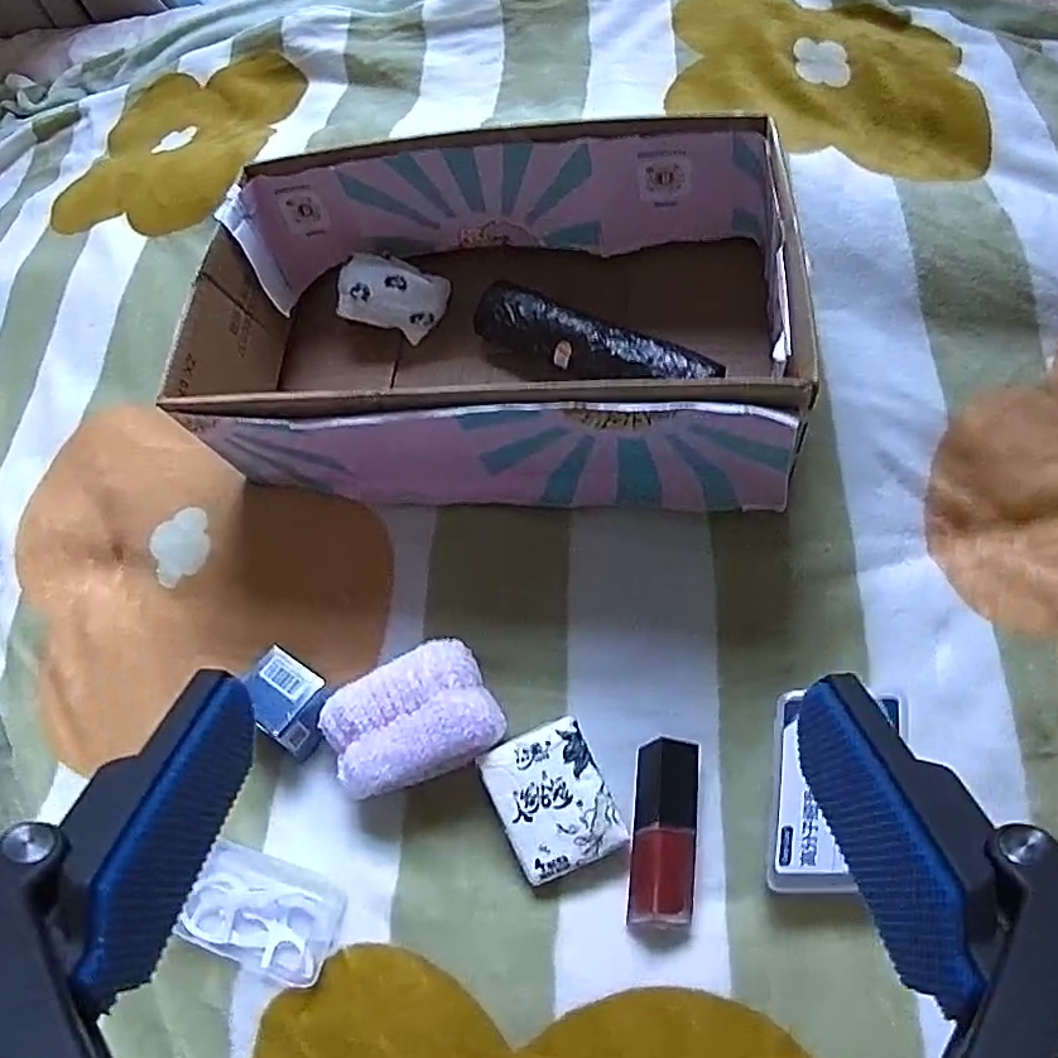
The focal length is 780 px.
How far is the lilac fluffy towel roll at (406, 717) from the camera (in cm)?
33.3
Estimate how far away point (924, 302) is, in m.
0.388
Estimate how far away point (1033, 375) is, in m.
0.353
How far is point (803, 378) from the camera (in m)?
0.287
